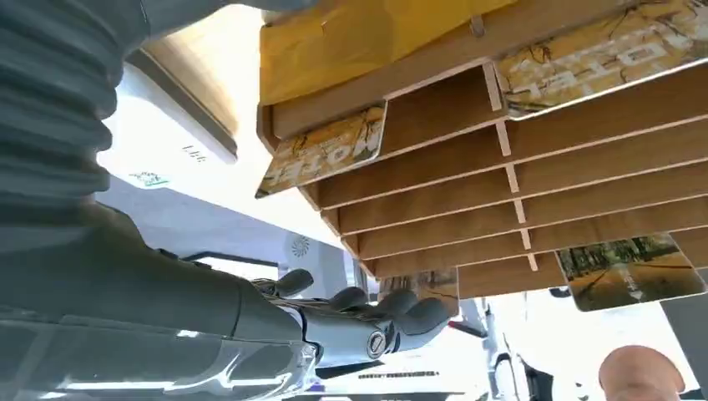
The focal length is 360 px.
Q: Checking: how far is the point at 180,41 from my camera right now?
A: 0.195m
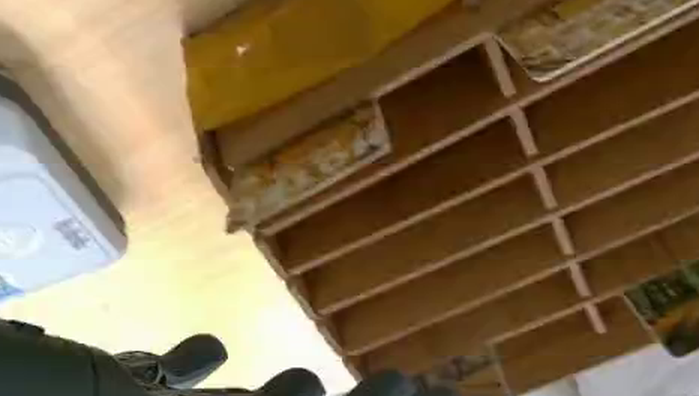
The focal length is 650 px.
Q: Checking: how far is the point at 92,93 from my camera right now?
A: 0.264m
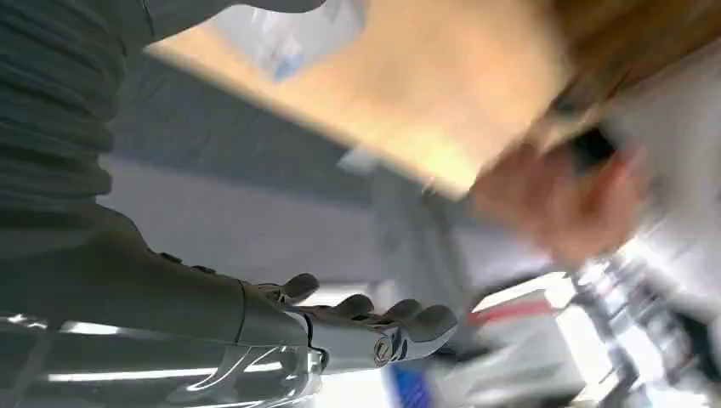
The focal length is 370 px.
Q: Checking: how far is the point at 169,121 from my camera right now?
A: 1.277m
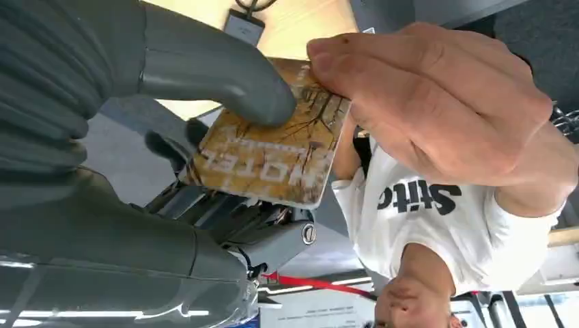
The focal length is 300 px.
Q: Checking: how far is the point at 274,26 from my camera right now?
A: 0.430m
